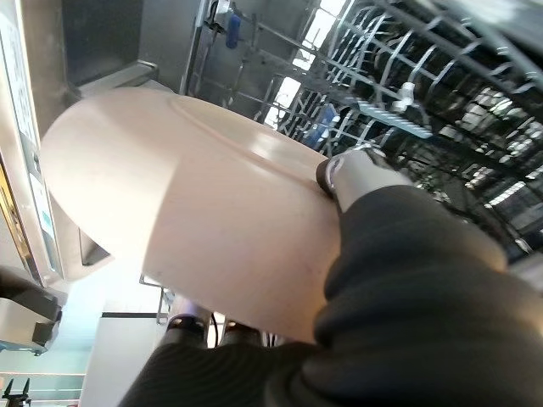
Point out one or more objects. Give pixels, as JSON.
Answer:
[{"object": "wire rack", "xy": [407, 94]}, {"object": "plate", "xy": [196, 204]}]

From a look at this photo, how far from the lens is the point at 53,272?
0.393 m
